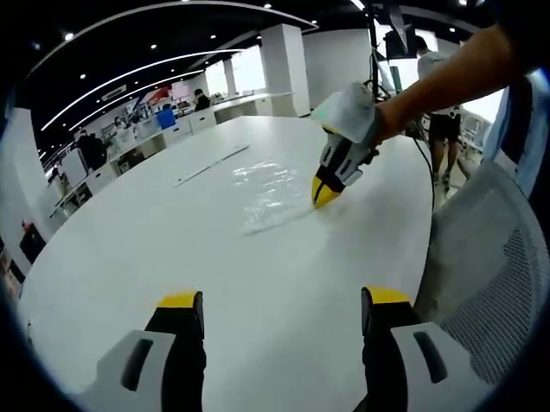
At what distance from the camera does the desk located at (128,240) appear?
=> 31.1 cm
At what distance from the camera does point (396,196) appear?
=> 30.6 cm
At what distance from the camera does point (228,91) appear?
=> 523.8 cm
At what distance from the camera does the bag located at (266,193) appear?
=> 37.2 cm
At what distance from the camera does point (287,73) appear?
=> 355.1 cm
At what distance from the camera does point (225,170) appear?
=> 49.3 cm
